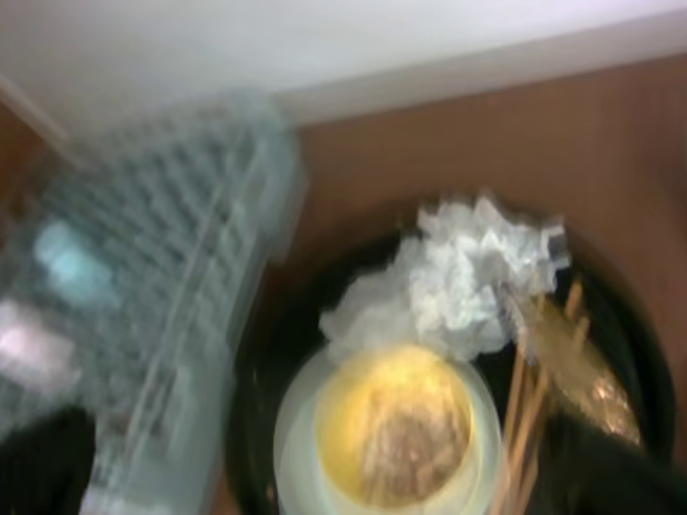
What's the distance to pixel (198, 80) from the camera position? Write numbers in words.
Seven hundred twenty-one millimetres.
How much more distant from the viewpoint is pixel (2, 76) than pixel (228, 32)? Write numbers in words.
One hundred eighty-one millimetres.
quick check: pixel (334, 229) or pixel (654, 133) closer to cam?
Pixel (654, 133).
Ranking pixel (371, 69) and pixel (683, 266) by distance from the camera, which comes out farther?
Pixel (371, 69).
